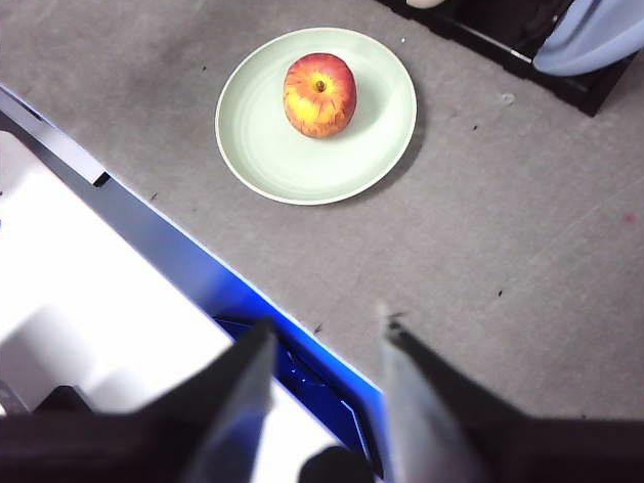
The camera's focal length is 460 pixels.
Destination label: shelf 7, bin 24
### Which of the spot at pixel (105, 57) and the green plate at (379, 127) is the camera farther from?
The spot at pixel (105, 57).

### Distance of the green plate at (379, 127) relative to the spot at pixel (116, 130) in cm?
28.3cm.

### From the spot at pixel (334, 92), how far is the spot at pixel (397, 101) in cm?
7.9cm.

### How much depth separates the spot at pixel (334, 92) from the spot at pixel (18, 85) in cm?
13.1cm.

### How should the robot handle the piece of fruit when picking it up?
It should grasp the fruit gently around its sides to avoid bruising it.

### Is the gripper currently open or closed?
The gripper appears to be open, with a gap visible between its two fingers.

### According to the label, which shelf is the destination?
Shelf 7

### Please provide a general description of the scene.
A red and yellow apple rests on a pale green plate upon a grey surface. Part of a black rack holding a light blue item is visible at the upper right, while a bright white area with a blue-tinted edge occupies the lower left. The blurred fingers of a gripper appear at the bottom of the view.

